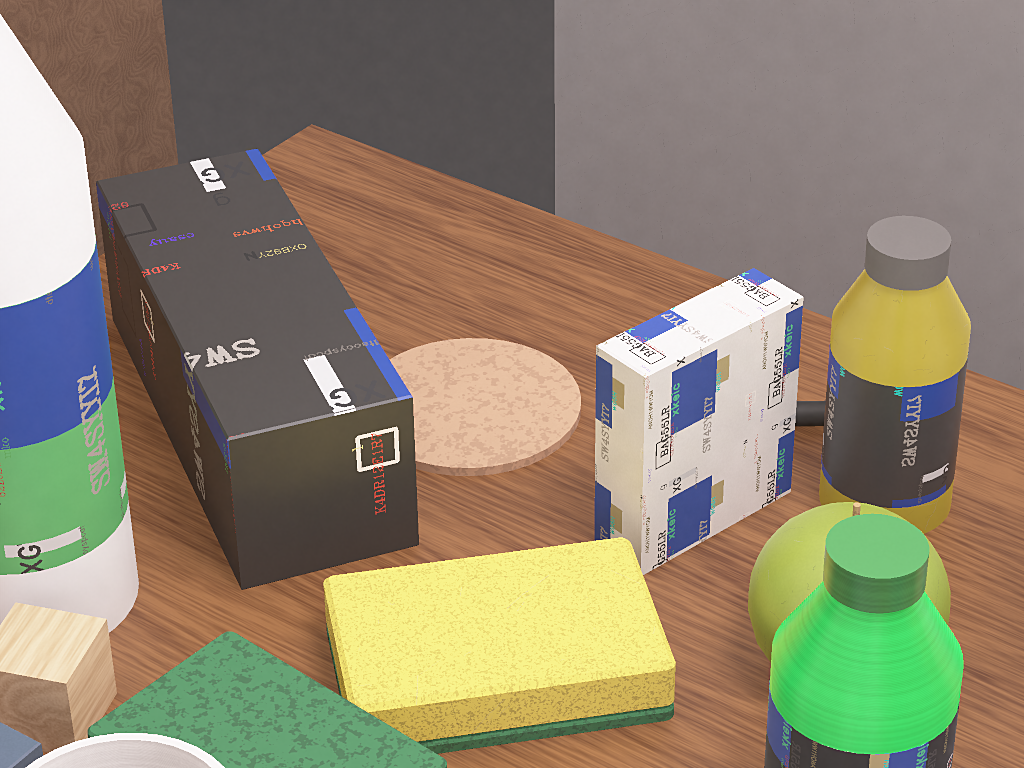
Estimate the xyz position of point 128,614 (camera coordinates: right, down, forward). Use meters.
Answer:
(-0.140, 0.084, 0.925)

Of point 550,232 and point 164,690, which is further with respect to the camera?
point 550,232

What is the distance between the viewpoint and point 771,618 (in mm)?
858

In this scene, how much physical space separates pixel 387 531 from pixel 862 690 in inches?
10.22

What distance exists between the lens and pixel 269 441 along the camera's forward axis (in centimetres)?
90.2

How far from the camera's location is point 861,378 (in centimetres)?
91.9

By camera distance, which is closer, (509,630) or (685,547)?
(509,630)

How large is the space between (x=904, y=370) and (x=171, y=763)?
1.027ft

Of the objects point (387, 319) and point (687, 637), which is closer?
point (687, 637)

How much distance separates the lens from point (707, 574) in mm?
940

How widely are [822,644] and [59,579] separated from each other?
0.954 ft

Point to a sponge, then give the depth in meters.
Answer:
(503, 645), 0.868 meters

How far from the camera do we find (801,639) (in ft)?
2.450

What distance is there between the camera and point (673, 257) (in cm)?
142.1

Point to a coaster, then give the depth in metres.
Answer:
[486,405], 1.022 metres

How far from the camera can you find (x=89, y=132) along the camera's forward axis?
1.253 metres

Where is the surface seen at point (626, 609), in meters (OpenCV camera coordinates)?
(0.040, 0.079, 0.883)

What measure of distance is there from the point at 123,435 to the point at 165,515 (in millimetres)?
57

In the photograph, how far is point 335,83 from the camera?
8.276 ft
